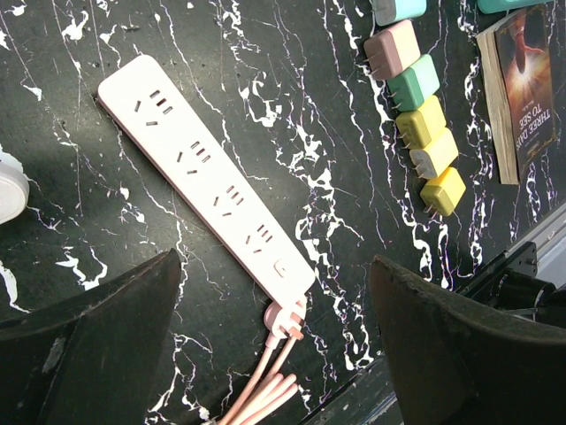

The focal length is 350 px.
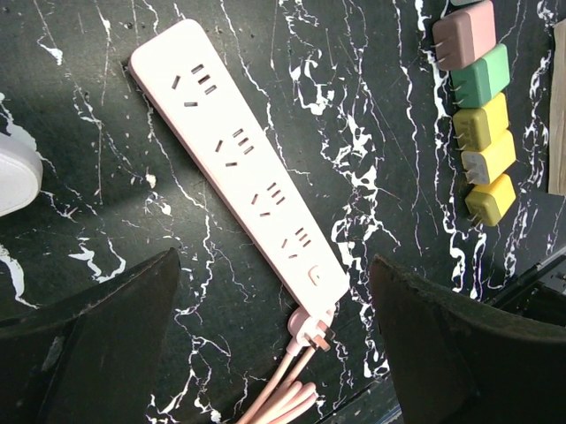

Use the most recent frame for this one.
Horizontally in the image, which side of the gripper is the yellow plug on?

right

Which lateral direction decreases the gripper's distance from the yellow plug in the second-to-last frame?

right

